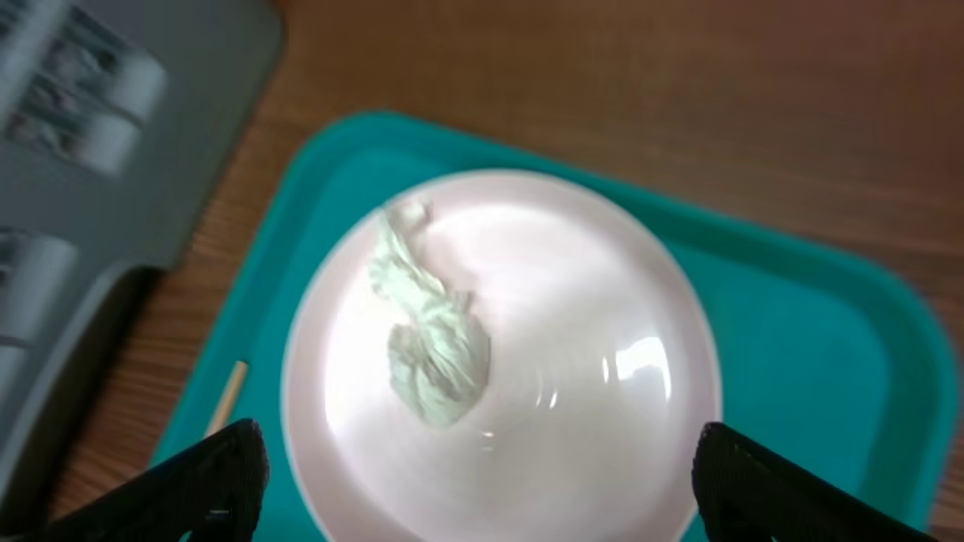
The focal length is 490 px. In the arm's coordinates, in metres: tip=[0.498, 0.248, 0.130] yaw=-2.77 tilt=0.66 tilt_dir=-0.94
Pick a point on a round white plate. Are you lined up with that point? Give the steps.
Round white plate: pixel (561, 464)
Spot straight below the gripper: (533, 405)
Gap right in the image ≈ 0.012 m
Gap up in the image ≈ -0.025 m
Image right, in the arm's axes = (cos(yaw), sin(yaw)) = (cos(-2.77), sin(-2.77)) = (-0.932, -0.363)
Image up, in the arm's axes = (-sin(yaw), cos(yaw)) = (0.363, -0.932)
Move = gap right * image right + gap up * image up = 0.012 * (-0.932, -0.363) + (-0.025) * (0.363, -0.932) = (-0.020, 0.019) m
Goal = tip + move = (0.498, 0.248) + (-0.020, 0.019) = (0.478, 0.267) m
Length of the move = sqrt((-0.020)^2 + 0.019^2) = 0.028 m
Lined up (within 0.02 m)? 0.028 >= 0.02, so no
